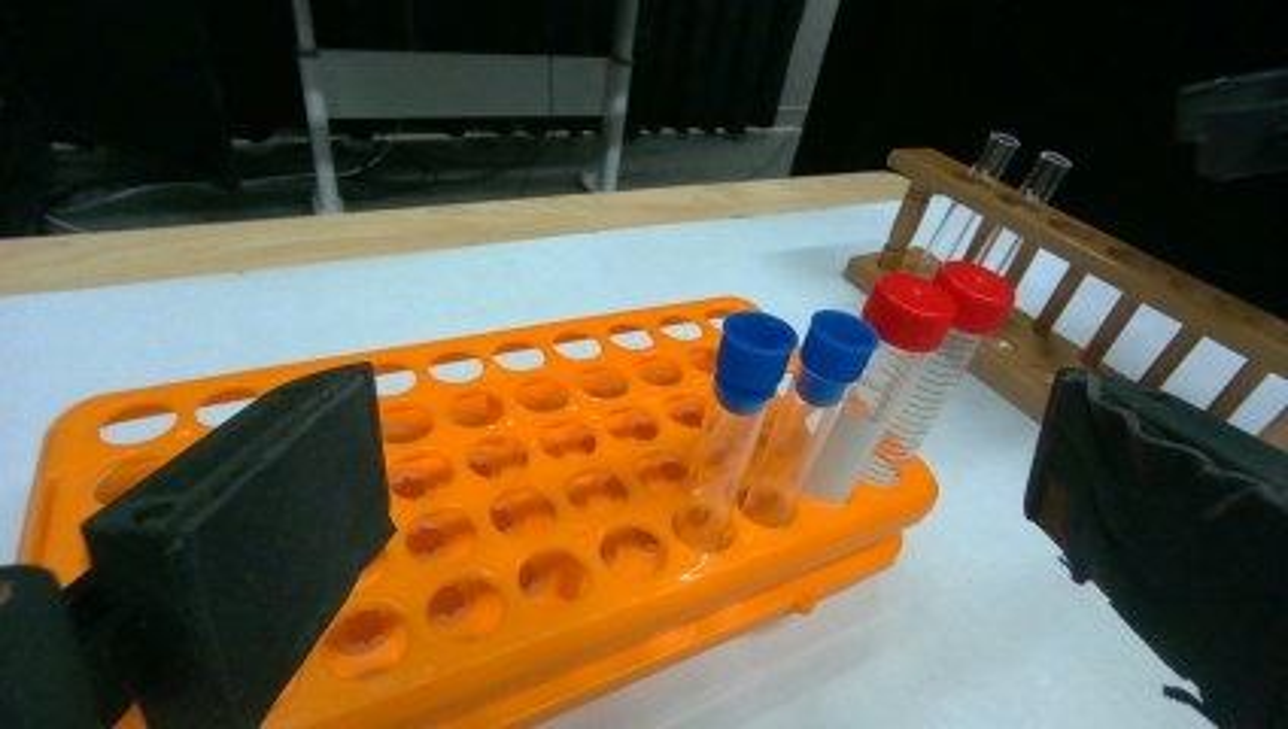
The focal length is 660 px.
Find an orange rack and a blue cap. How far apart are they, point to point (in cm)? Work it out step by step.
Orange rack: pixel (533, 596), depth ~ 16.7 cm
Blue cap: pixel (757, 341), depth ~ 14.7 cm
Difference in the image plane ~ 8.4 cm
Depth difference = 16.7 - 14.7 = 2.0 cm
Straight-line distance = sqrt(difference in the image plane**2 + depth difference**2) = sqrt(8.4**2 + 2.0**2) = 8.6 cm
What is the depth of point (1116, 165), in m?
0.959
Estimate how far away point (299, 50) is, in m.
1.381
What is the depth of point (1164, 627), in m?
0.067
